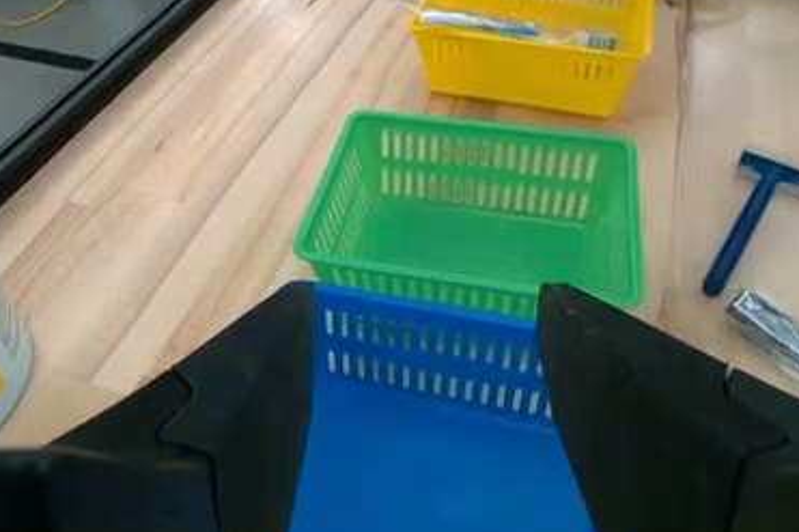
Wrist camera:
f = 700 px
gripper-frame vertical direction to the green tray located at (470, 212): Down
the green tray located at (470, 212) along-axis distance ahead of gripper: 28.0 centimetres
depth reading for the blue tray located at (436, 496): 28.4 centimetres
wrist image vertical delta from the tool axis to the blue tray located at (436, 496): Down 15.6 centimetres
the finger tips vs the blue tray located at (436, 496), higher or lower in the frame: Higher
